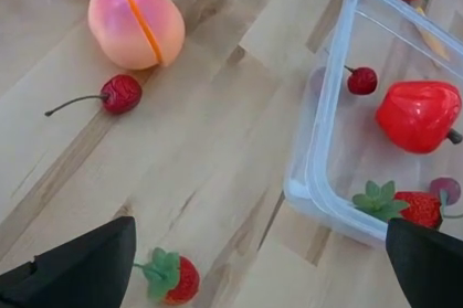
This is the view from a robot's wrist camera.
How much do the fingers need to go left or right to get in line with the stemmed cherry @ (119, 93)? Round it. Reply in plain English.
8 cm left to line up with the stemmed cherry @ (119, 93).
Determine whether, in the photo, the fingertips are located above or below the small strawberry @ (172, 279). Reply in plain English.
In the photo, the fingertips are above the small strawberry @ (172, 279).
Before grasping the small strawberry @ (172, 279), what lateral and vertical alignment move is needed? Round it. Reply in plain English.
Shift it 4 cm left and 6 cm down.
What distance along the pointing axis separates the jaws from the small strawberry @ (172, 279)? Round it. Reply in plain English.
Still 6 cm.
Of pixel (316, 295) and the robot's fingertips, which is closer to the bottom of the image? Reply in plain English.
Pixel (316, 295) is closer to the bottom edge than the robot's fingertips.
